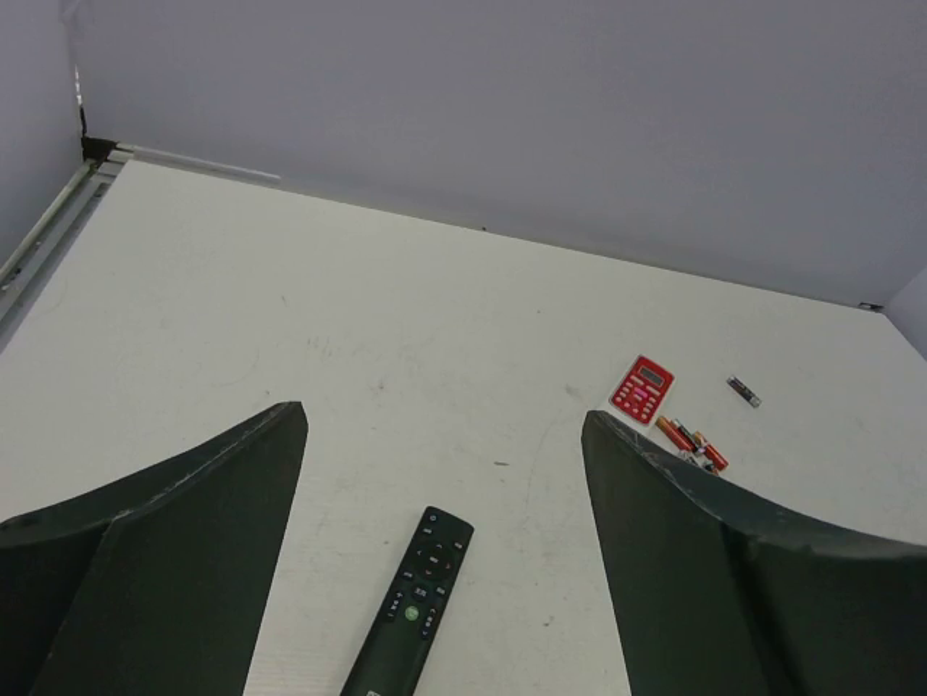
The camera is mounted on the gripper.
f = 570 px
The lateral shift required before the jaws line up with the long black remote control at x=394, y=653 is 0.035 meters left.
